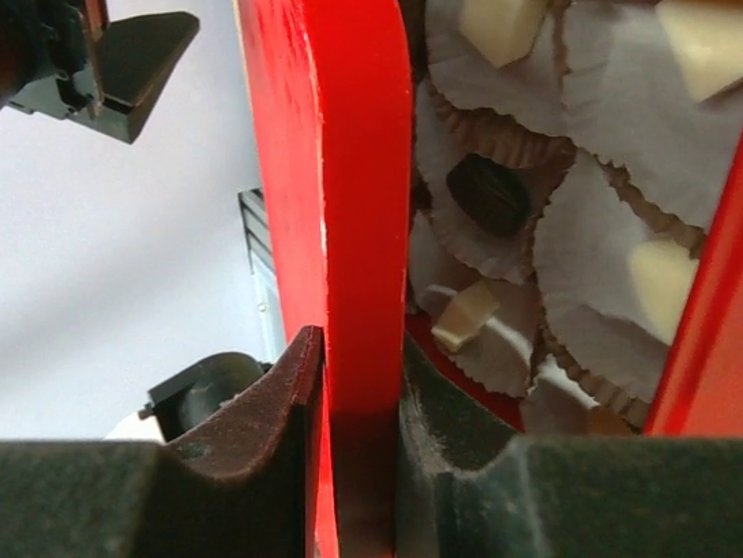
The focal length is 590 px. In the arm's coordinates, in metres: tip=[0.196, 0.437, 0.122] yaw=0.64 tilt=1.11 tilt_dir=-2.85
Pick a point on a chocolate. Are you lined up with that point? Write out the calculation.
Chocolate: pixel (488, 191)
Where the gripper would land if lowered vertically: (627, 244)
Gap right in the picture ≈ -0.066 m
Gap up in the picture ≈ -0.008 m (measured parallel to the ground, though from here the point appears above the landing spot)
Picture right, in the arm's axes = (cos(yaw), sin(yaw)) = (cos(0.64), sin(0.64)) = (0.802, 0.597)
Picture up, in the arm's axes = (-sin(yaw), cos(yaw)) = (-0.597, 0.802)
Move = gap right × picture right + gap up × picture up = -0.066 × (0.802, 0.597) + (-0.008) × (-0.597, 0.802) = (-0.048, -0.046) m
New position = tip + move = (0.196, 0.437) + (-0.048, -0.046) = (0.148, 0.391) m
Distance to move = √((-0.048)² + (-0.046)²) = 0.066 m
Lined up (within 0.02 m)? 0.066 ≥ 0.02, so no
